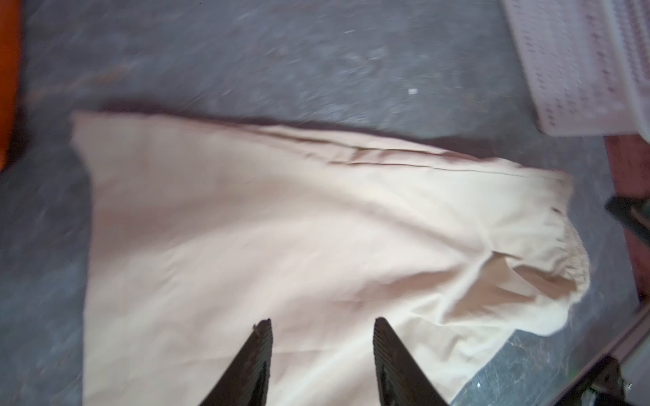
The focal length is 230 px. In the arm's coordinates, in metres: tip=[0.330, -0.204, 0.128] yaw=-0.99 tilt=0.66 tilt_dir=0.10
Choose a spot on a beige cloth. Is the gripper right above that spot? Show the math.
Beige cloth: pixel (317, 230)
Spot straight below the gripper: (275, 277)
Error right in the image ≈ 0.039 m
Error up in the image ≈ 0.039 m
Image right, in the arm's axes = (cos(yaw), sin(yaw)) = (cos(-0.99), sin(-0.99)) = (0.549, -0.836)
Image up, in the arm's axes = (-sin(yaw), cos(yaw)) = (0.836, 0.549)
Move = error right * image right + error up * image up = 0.039 * (0.549, -0.836) + 0.039 * (0.836, 0.549) = (0.054, -0.011) m
Goal = tip + move = (0.330, -0.204) + (0.054, -0.011) = (0.384, -0.215) m
Distance to move = sqrt(0.054^2 + (-0.011)^2) = 0.055 m
Lined up (within 0.02 m)? 0.055 >= 0.02, so no
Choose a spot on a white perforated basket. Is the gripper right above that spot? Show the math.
White perforated basket: pixel (583, 41)
Spot straight below the gripper: (275, 277)
Error right in the image ≈ 0.363 m
Error up in the image ≈ 0.257 m
Image right, in the arm's axes = (cos(yaw), sin(yaw)) = (cos(-0.99), sin(-0.99)) = (0.549, -0.836)
Image up, in the arm's axes = (-sin(yaw), cos(yaw)) = (0.836, 0.549)
Move = error right * image right + error up * image up = 0.363 * (0.549, -0.836) + 0.257 * (0.836, 0.549) = (0.414, -0.162) m
Goal = tip + move = (0.330, -0.204) + (0.414, -0.162) = (0.744, -0.366) m
Distance to move = sqrt(0.414^2 + (-0.162)^2) = 0.445 m
Lined up (within 0.02 m)? 0.445 >= 0.02, so no
